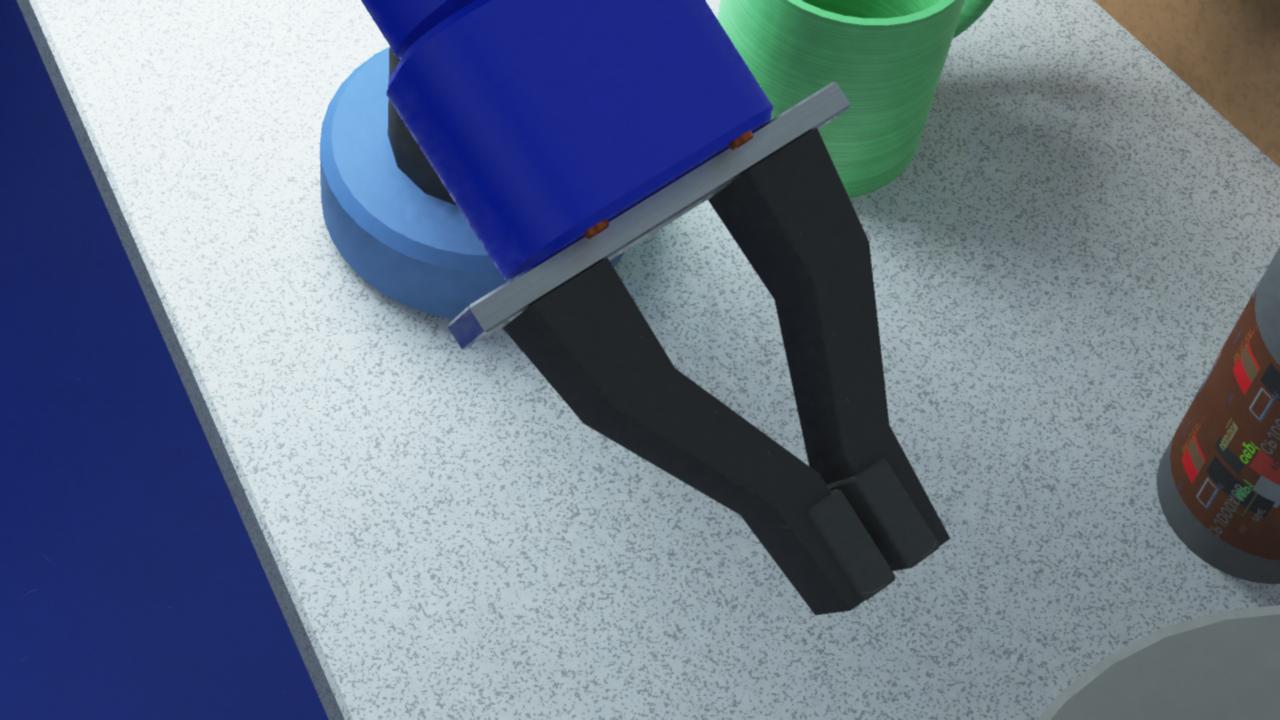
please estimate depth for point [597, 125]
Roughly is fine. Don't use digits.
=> Fifteen inches
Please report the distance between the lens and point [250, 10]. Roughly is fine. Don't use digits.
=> Thirty-one inches
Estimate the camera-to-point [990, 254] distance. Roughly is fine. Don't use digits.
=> Thirty inches
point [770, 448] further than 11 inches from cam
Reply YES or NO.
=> YES
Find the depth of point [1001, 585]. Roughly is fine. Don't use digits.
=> Twenty-seven inches
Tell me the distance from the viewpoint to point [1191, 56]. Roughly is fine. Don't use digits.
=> Thirty-two inches
